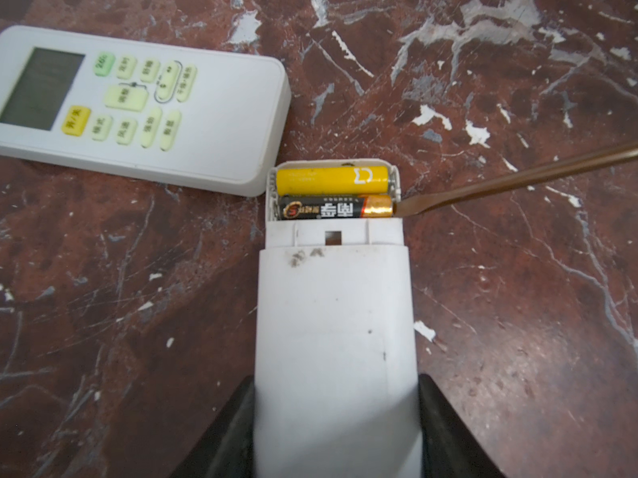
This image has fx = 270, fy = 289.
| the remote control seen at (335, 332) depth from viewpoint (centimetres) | 9 |
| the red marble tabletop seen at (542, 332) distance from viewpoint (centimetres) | 9 |
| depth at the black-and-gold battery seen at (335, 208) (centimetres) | 10 |
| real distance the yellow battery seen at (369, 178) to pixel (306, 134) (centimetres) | 4 |
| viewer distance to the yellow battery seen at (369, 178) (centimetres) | 10 |
